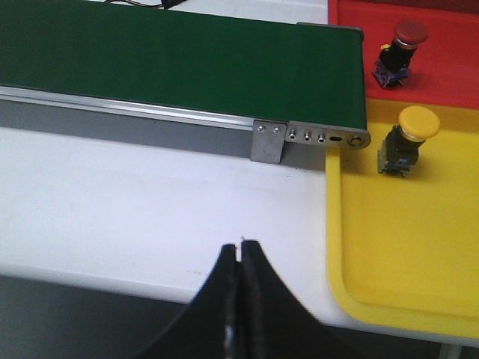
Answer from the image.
> Okay so which is closer to the fingers, the red button or the yellow cap @ <420, 123>?
yellow cap
> Report the depth value at the yellow tray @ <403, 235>. [millimeters] Just the number.
365
> Say whether the yellow tray is left of the gripper.
no
